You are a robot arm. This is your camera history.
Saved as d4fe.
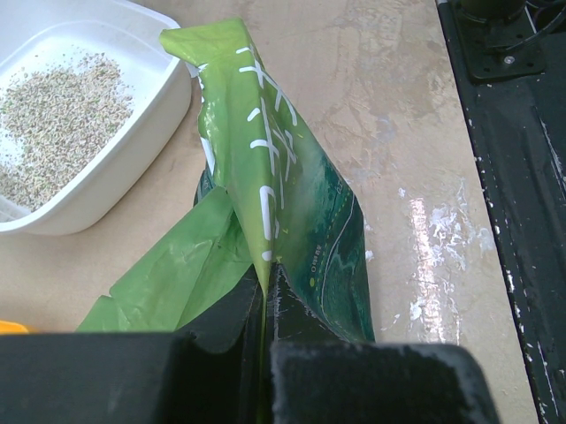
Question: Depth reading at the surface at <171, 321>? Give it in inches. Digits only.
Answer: 5.3

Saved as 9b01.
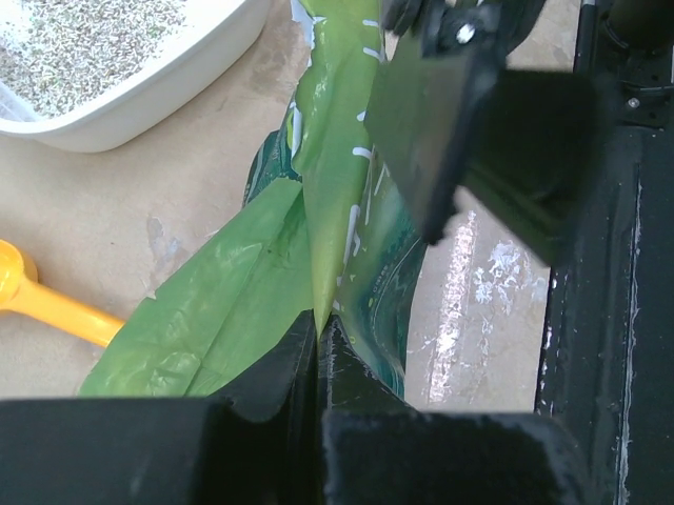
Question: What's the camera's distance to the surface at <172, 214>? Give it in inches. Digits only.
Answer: 13.7

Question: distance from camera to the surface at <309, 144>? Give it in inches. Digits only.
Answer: 6.1

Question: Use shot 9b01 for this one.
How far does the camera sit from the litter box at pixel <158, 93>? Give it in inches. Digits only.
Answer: 12.6

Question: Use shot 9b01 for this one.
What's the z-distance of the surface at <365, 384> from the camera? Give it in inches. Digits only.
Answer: 3.4

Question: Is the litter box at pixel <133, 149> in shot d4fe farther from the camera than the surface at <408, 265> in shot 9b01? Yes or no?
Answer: Yes.

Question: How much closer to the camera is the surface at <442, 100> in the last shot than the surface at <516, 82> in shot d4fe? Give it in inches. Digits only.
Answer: 10.9

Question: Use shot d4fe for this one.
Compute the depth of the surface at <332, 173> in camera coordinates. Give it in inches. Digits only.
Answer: 7.6

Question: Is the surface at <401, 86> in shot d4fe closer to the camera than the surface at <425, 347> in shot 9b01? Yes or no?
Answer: No.

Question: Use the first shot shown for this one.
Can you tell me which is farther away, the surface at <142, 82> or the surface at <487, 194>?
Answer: surface at <142, 82>

